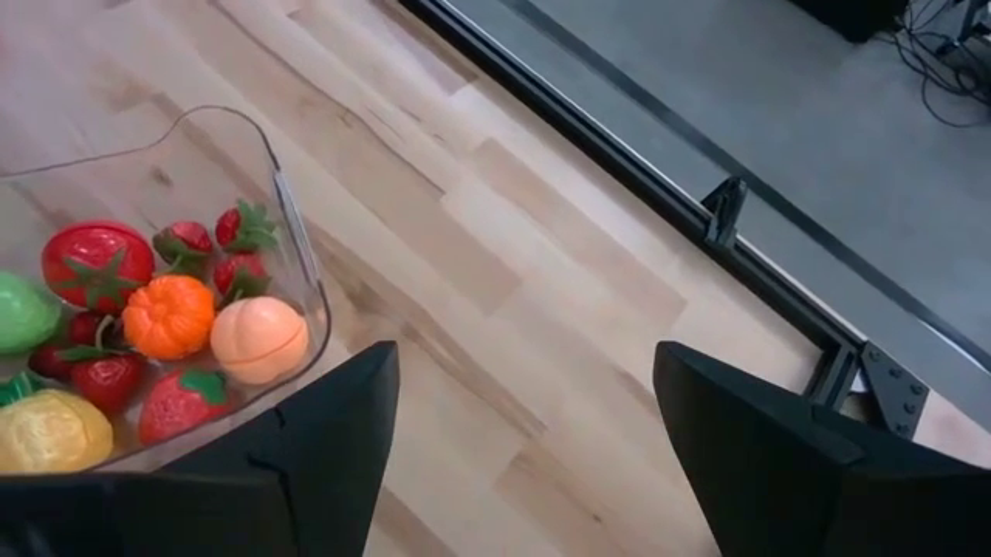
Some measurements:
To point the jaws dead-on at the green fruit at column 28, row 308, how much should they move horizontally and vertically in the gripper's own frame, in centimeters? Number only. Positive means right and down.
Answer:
(-28, 6)
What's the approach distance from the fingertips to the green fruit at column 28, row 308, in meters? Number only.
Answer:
0.17
